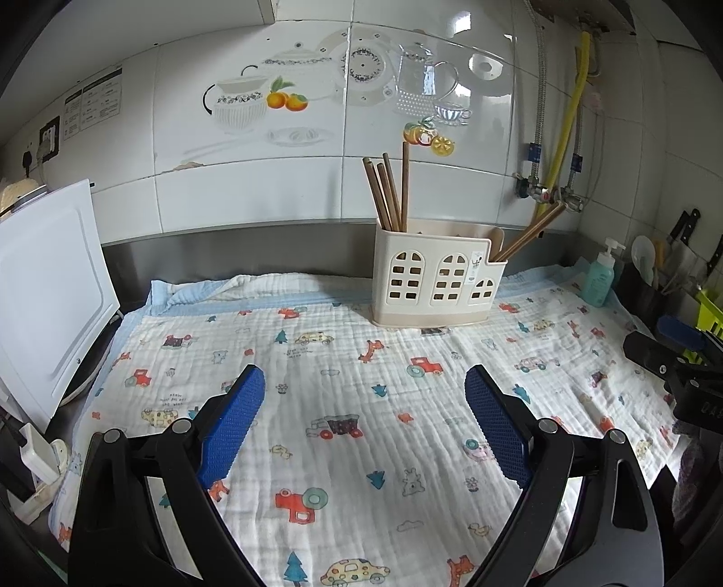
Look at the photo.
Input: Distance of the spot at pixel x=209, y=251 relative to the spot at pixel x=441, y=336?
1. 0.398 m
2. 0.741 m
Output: 1
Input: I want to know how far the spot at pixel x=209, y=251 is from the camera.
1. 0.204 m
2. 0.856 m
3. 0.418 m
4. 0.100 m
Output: 3
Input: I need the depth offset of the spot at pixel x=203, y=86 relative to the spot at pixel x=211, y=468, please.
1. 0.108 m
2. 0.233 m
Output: 2
